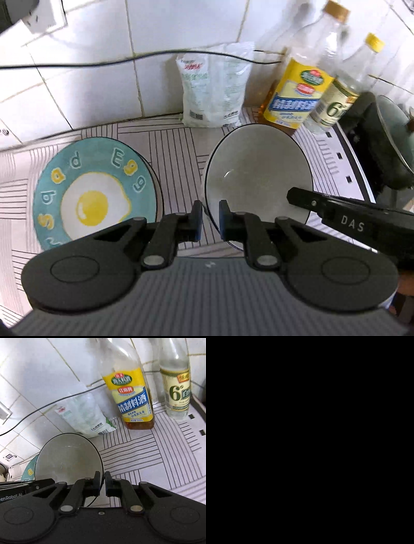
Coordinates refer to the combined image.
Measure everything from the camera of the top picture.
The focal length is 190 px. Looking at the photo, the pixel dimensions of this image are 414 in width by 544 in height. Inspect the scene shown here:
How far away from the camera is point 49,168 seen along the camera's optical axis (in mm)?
212

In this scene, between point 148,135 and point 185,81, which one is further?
point 148,135

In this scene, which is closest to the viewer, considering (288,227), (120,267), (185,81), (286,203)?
(120,267)

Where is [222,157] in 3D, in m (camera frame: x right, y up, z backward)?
(0.012, 0.004, -0.174)

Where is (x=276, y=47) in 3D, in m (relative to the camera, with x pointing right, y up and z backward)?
(0.102, 0.172, -0.242)

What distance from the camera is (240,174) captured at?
0.602 ft

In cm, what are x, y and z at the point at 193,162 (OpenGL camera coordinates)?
(-2.4, -0.1, -29.0)

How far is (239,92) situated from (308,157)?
17.9 centimetres

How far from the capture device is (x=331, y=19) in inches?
5.78

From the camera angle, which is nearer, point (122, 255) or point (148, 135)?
point (122, 255)

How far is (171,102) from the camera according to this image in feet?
1.015

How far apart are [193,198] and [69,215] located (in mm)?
182

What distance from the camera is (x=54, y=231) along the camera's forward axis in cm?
18.8

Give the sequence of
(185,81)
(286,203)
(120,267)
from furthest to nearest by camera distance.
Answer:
(185,81) > (286,203) > (120,267)

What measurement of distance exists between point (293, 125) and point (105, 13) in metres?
0.319

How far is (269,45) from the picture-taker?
9.35 inches

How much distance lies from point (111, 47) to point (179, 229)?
0.743 feet

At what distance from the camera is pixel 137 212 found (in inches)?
8.60

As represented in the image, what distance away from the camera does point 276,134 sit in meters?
0.172

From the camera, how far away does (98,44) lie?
175 mm

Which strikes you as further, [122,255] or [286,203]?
[286,203]

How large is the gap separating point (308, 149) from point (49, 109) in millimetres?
470

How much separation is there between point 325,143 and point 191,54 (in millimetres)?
314
